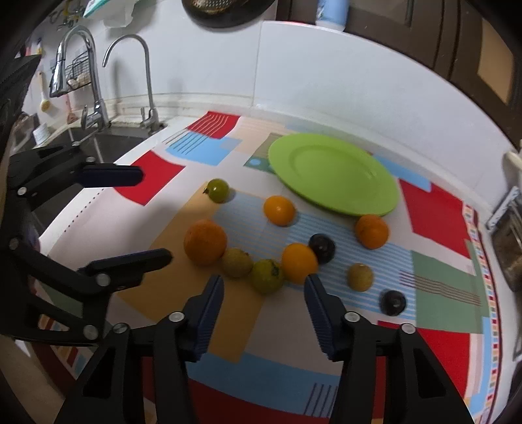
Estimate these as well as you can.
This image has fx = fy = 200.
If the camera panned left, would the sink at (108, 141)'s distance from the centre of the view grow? No.
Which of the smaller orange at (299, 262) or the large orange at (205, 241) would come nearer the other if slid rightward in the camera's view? The large orange.
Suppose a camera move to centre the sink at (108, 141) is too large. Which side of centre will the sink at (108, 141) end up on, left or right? Right.
